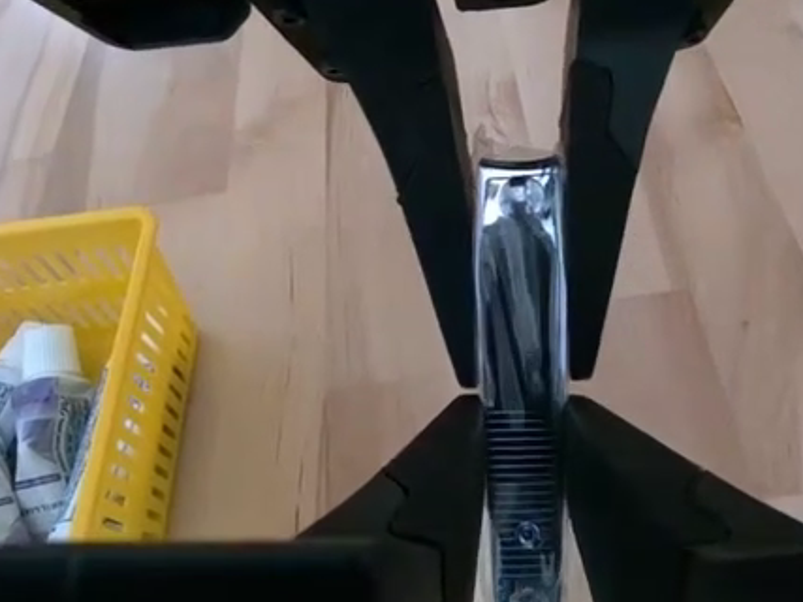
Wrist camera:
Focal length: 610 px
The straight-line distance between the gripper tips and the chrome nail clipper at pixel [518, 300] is 2.5 cm.
